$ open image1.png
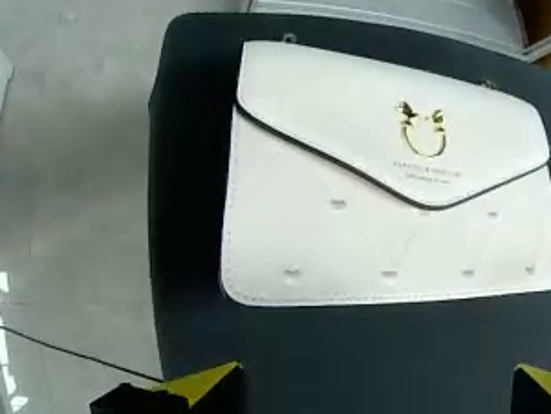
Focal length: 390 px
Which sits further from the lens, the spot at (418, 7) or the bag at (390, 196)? spot at (418, 7)
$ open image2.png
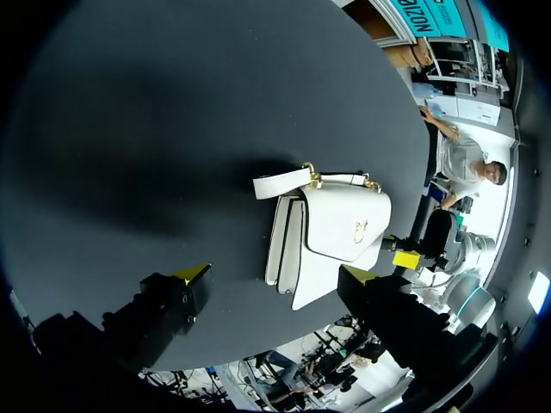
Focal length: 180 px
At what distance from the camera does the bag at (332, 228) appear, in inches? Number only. 7.1
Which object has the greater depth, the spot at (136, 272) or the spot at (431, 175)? spot at (431, 175)
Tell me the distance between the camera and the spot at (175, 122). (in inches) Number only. 4.9
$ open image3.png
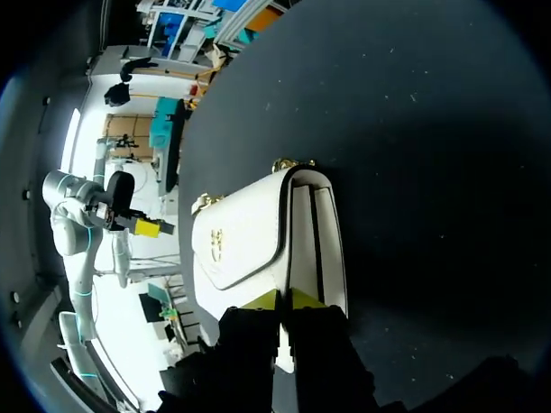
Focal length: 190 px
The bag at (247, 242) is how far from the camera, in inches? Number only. 5.2
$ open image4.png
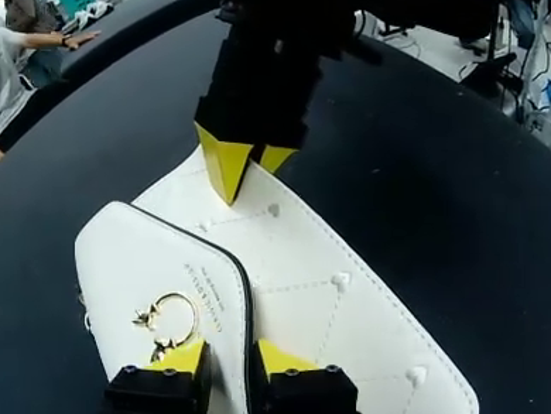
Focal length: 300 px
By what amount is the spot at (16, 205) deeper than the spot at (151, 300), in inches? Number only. 7.2
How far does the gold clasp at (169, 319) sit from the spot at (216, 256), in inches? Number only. 1.4
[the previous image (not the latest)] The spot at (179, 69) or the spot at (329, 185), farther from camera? spot at (179, 69)
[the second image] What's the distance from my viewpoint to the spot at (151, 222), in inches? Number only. 5.4
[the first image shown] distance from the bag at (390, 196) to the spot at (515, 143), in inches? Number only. 3.7
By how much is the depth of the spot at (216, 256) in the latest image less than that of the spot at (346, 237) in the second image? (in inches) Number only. 2.8
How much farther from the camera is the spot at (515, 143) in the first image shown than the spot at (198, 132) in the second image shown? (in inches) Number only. 2.3
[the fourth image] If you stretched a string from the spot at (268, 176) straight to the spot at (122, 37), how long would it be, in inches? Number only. 37.2
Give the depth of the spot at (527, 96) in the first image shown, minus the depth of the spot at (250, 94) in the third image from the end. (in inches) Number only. 5.8
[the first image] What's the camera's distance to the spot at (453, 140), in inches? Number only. 7.4
